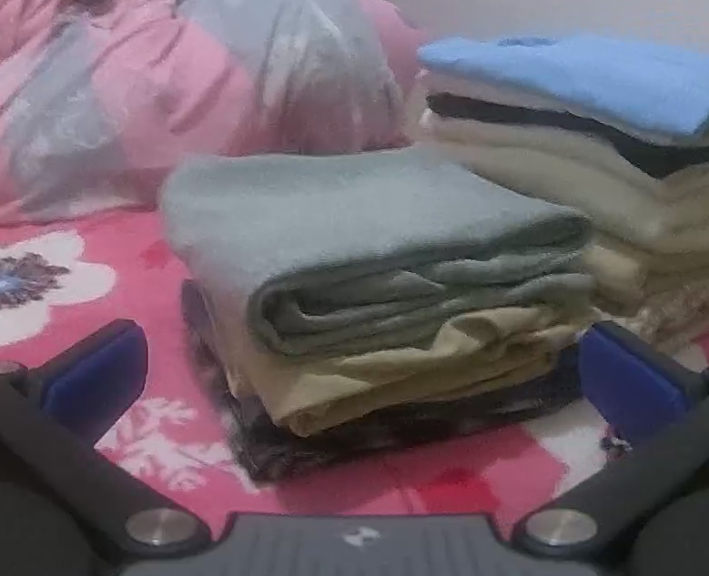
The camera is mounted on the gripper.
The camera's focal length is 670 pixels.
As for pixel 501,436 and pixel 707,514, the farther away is pixel 501,436.
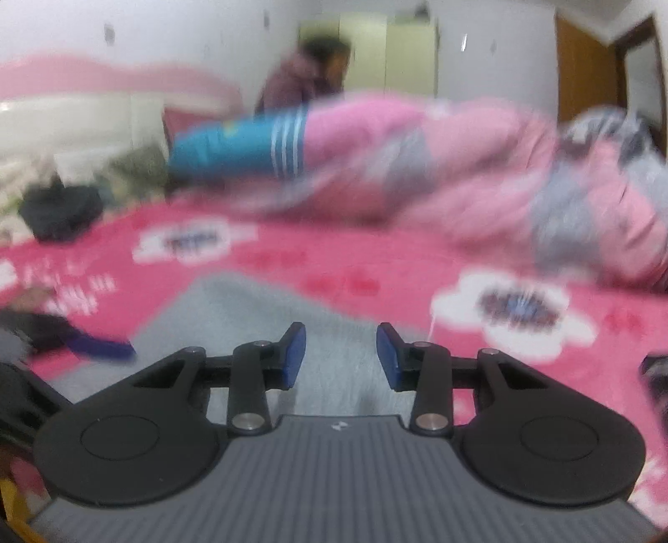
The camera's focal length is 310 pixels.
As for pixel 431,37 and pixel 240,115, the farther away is pixel 431,37.
